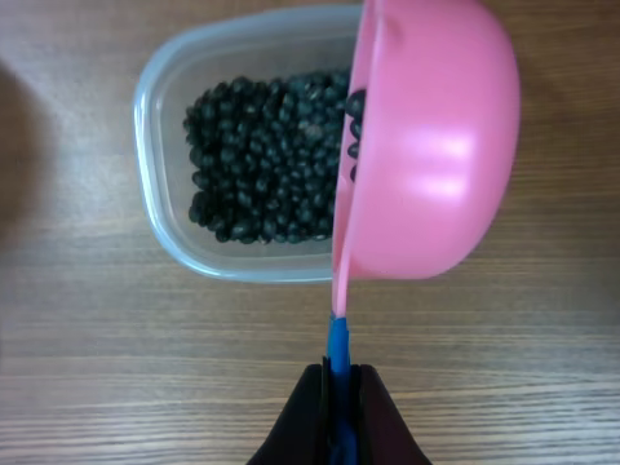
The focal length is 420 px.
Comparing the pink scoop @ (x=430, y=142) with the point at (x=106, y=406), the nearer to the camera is the pink scoop @ (x=430, y=142).
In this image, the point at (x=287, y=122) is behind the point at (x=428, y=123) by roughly 164 millimeters.
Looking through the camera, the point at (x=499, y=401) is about 269 millimeters away.
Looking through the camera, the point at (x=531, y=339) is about 261 millimeters away.
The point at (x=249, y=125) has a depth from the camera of 231 millimeters.
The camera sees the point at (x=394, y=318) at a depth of 270 millimeters.
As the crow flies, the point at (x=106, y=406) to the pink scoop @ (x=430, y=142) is 313 millimeters.
